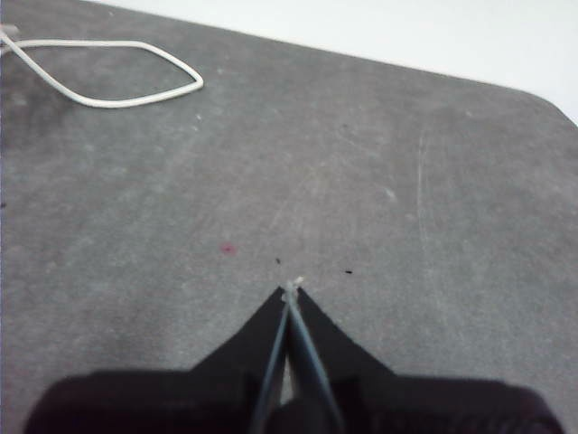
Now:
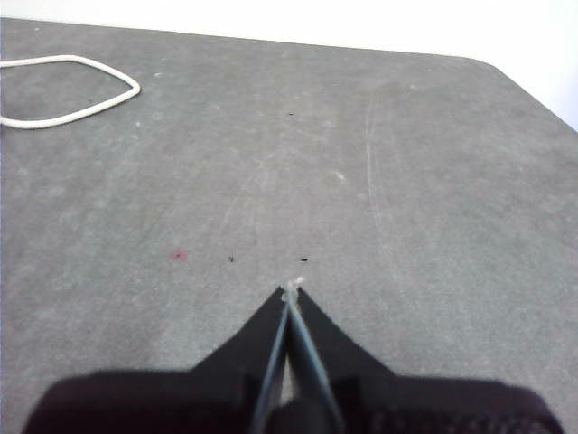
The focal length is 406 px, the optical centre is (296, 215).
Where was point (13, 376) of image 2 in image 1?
[64, 343]
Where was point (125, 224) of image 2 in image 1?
[180, 212]
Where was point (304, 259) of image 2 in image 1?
[349, 272]
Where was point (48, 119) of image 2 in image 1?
[115, 101]
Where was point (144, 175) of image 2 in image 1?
[200, 167]
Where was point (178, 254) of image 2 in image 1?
[228, 248]
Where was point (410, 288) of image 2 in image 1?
[453, 317]
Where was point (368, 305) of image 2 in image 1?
[409, 327]
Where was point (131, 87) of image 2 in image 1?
[195, 80]
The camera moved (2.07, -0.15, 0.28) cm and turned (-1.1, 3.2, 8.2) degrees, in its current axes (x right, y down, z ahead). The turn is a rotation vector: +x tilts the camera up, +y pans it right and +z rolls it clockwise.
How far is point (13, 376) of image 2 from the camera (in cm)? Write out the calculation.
Match in image 1: (64, 343)
Lens distortion: small
With the camera's turn undone = (64, 343) rotated by (1.1, -3.2, -8.2) degrees = (56, 373)
Parallax in x = 56 - 13 = 43 px
Pixels from centre = 56 - 296 = -240 px
Depth = (focal length · move right - pixels from centre · move ahead) / parallax = (406 · 2.07 - (-240) · 0.28) / 43 = (840.42 - (-67.2)) / 43 = 907.62 / 43 = 21.1 cm
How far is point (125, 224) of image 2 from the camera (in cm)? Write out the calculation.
Match in image 1: (180, 212)
Lens distortion: small
With the camera's turn undone = (180, 212) rotated by (1.1, -3.2, -8.2) degrees = (155, 223)
Parallax in x = 155 - 125 = 30 px
Pixels from centre = 155 - 296 = -141 px
Depth = (focal length · move right - pixels from centre · move ahead) / parallax = (406 · 2.07 - (-141) · 0.28) / 30 = (840.42 - (-39.48)) / 30 = 879.9 / 30 = 29.3 cm
